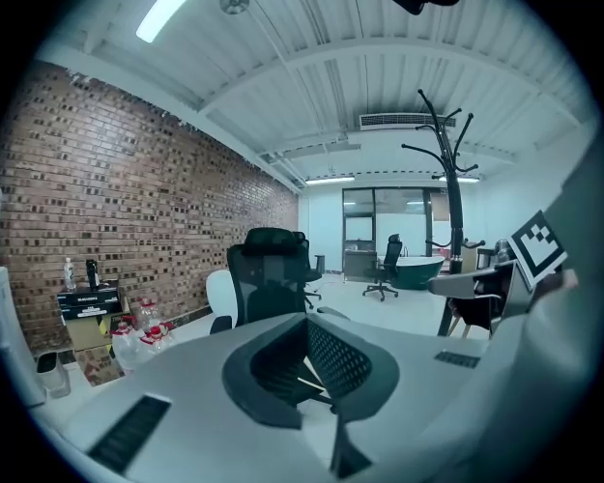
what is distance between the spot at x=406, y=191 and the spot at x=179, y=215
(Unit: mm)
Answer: Around 7686 mm
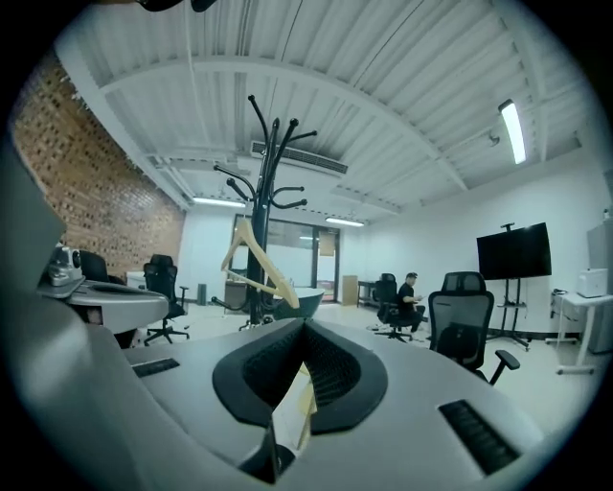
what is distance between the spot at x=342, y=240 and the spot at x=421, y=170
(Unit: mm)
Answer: Around 4808 mm
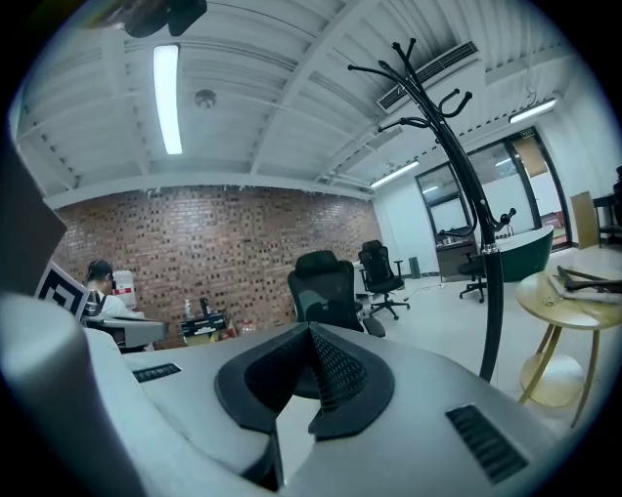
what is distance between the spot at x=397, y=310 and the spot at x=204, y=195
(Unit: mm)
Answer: Around 4703 mm
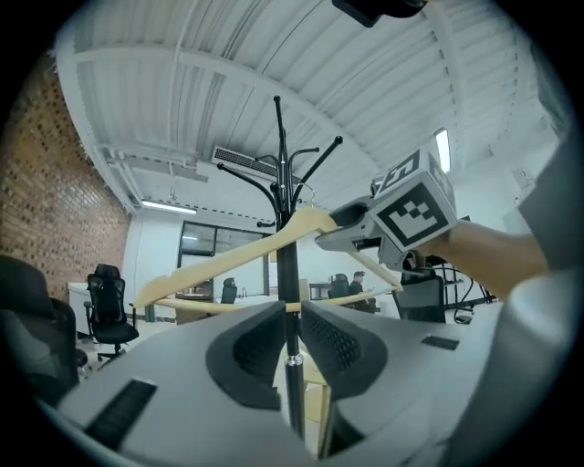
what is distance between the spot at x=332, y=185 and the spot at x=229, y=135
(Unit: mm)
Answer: Around 3101 mm
